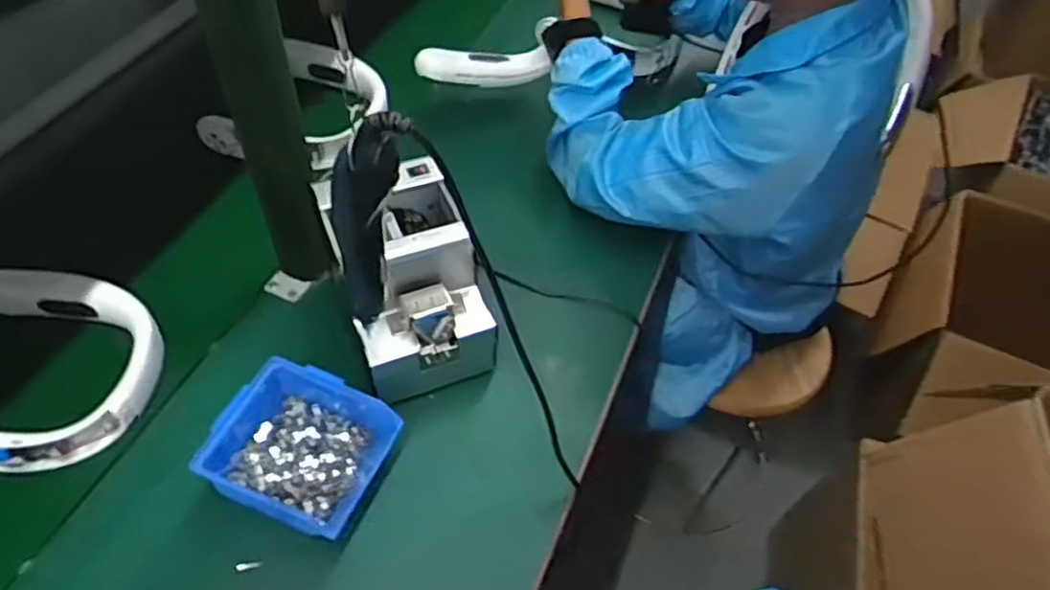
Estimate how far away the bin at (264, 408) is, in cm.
62.8
